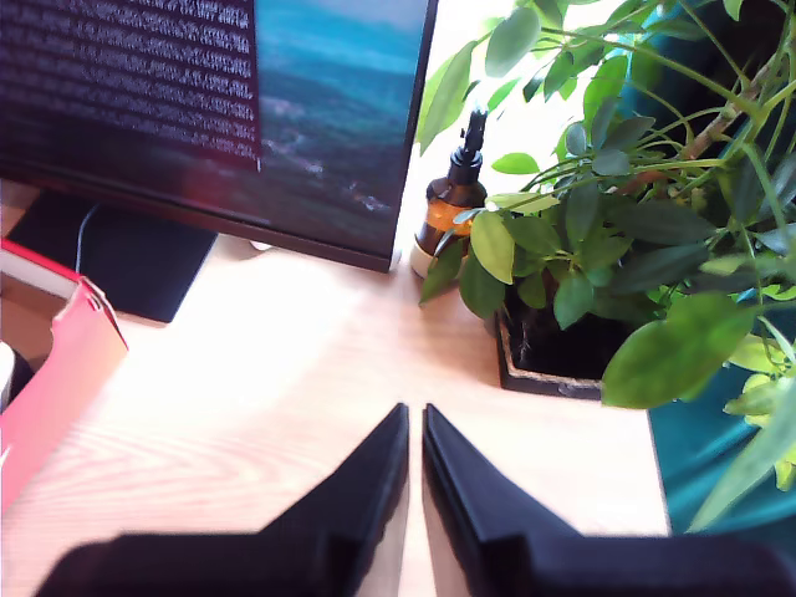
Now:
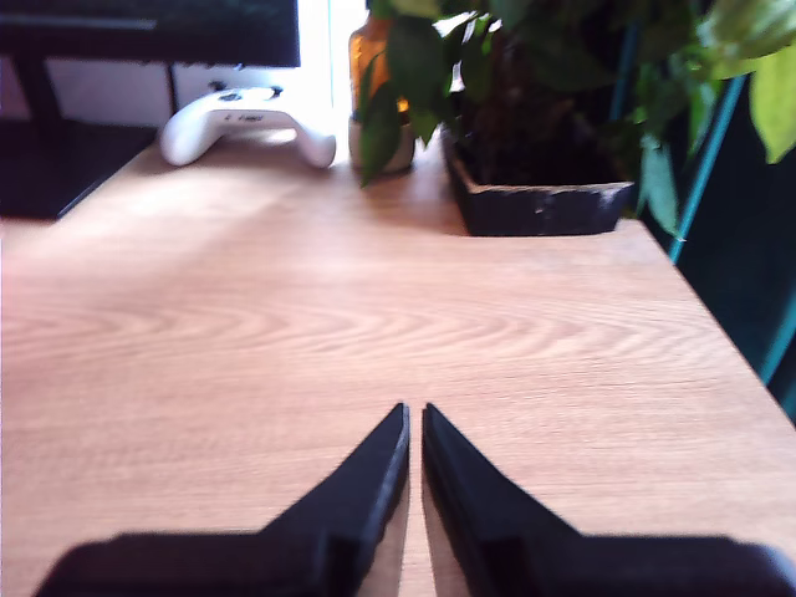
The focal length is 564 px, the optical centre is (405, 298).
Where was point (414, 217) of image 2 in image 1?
[460, 355]
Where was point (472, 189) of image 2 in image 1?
[510, 371]
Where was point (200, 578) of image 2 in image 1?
on the gripper
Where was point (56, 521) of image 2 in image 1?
out of view
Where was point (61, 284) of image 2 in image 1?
[184, 413]
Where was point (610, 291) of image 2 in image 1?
[598, 478]
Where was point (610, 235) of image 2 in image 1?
[614, 404]
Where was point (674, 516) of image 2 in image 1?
out of view
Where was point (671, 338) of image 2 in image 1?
hidden
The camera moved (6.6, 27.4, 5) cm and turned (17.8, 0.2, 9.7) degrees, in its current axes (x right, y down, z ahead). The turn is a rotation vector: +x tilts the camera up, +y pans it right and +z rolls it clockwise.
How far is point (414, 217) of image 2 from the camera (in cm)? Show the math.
In image 1: (460, 355)
Lens distortion: small
With the camera's turn undone = (460, 355) rotated by (-17.8, -0.2, -9.7) degrees = (488, 532)
Disparity in y = 532 - 217 = 315 px
Pixels from centre = 532 - 298 = 234 px
Depth = (focal length * move down - pixels from centre * move ahead) / disparity = (564 * 27.4 - 234 * 5) / 315 = (15453.6 - 1170) / 315 = 14283.6 / 315 = 45.3 cm
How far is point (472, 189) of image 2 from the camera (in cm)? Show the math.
In image 1: (510, 371)
Lens distortion: small
With the camera's turn undone = (510, 371) rotated by (-17.8, -0.2, -9.7) degrees = (545, 541)
Disparity in y = 541 - 189 = 352 px
Pixels from centre = 541 - 298 = 243 px
Depth = (focal length * move down - pixels from centre * move ahead) / disparity = (564 * 27.4 - 243 * 5) / 352 = (15453.6 - 1215) / 352 = 14238.6 / 352 = 40.5 cm
